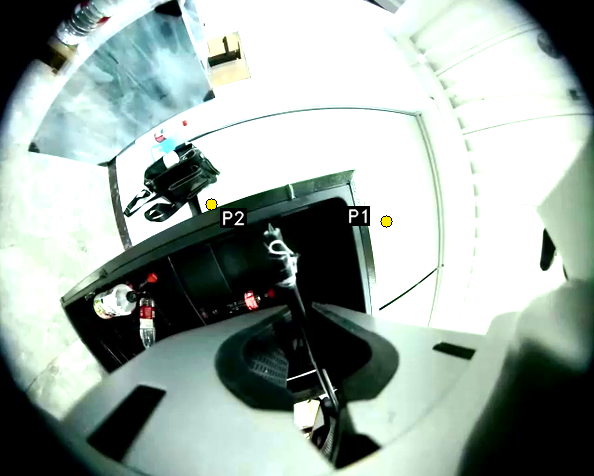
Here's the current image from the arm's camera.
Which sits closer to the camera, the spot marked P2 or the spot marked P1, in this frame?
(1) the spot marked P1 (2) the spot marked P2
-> (2) the spot marked P2
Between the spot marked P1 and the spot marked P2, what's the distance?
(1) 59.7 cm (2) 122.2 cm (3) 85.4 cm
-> (2) 122.2 cm
